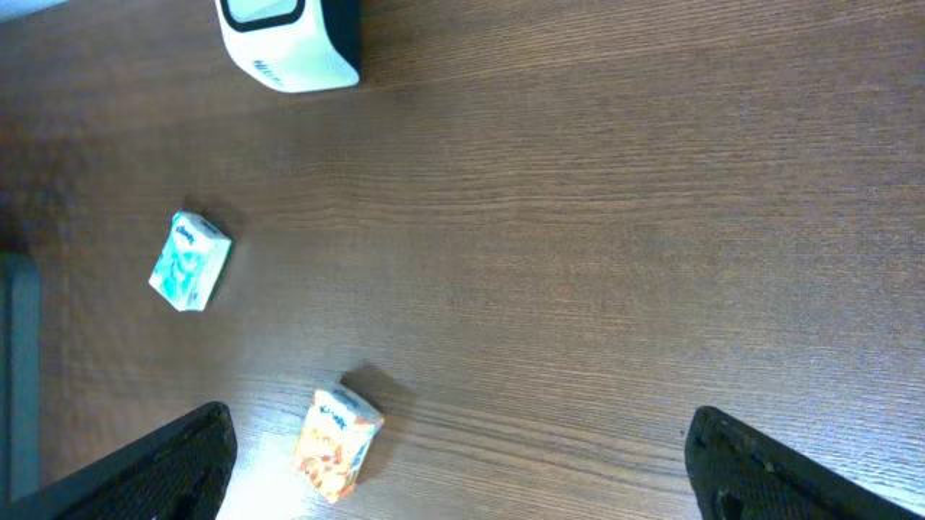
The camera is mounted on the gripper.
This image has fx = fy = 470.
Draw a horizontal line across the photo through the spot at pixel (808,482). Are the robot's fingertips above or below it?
Above.
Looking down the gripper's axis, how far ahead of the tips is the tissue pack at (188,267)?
0.291 m.
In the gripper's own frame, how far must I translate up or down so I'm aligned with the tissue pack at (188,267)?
Down: 0.104 m.
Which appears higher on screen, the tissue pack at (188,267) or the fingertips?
The tissue pack at (188,267).
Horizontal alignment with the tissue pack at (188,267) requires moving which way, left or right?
Left.
